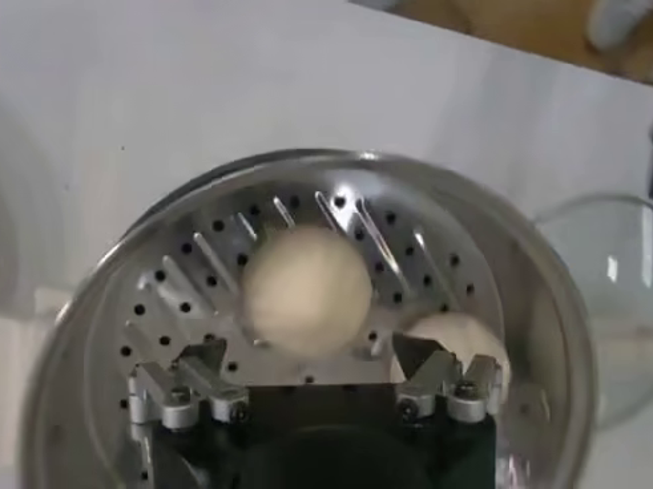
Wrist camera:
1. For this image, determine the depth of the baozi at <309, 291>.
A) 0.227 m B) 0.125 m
A)
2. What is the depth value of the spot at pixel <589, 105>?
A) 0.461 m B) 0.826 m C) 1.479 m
A)
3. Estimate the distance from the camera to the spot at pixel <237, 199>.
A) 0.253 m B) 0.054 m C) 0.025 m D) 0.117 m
A)
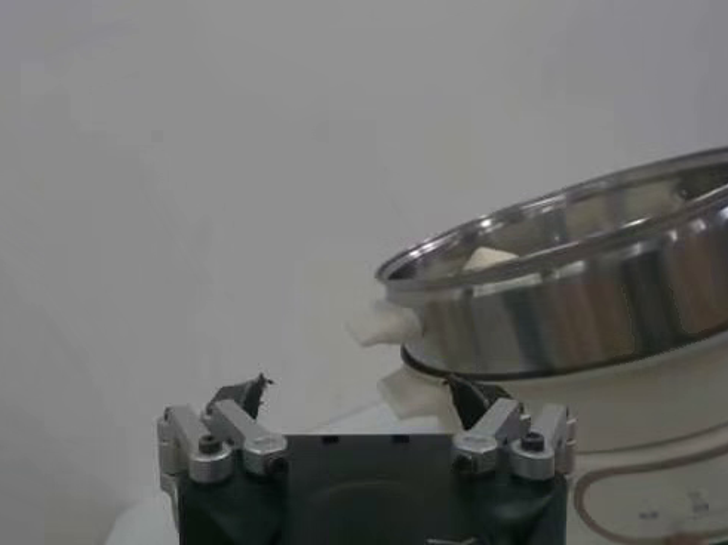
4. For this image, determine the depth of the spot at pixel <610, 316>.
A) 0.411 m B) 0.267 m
B)
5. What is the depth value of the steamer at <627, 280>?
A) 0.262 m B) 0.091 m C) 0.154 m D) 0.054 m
A)
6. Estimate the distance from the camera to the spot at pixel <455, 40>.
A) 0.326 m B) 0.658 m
B)
